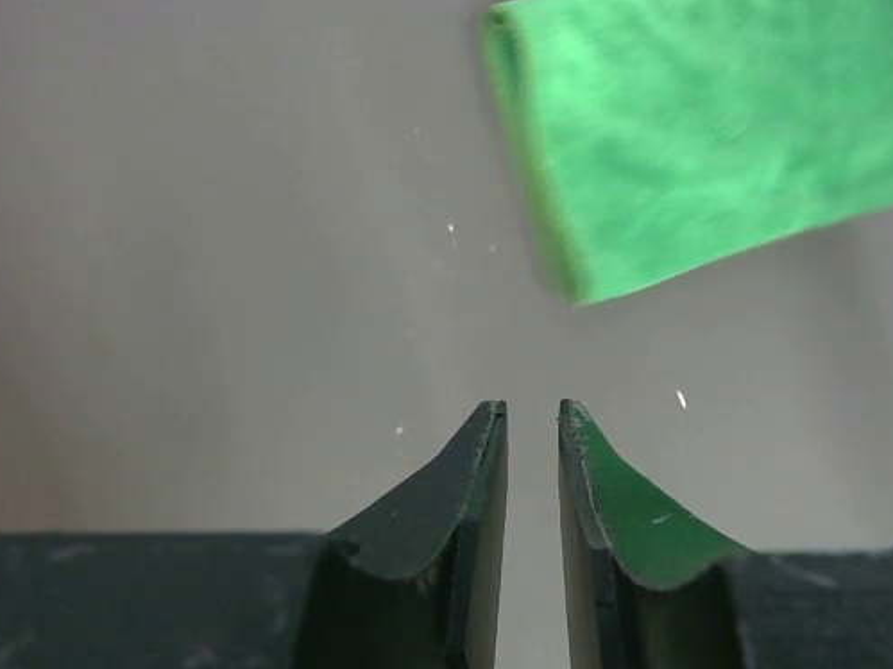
[request] Report the distance the green towel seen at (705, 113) lies ahead of the fingertips along the gripper's heading. (Unit: millimeters) A rough figure will do. Reply in plain English.
[reply] 236 millimeters along the approach axis.
[request] How big is the sideways gap from the hand to the green towel, and which way? (Unit: millimeters) A rough figure will do. Reply in plain English.
[reply] I'd say 89 millimeters to the right.
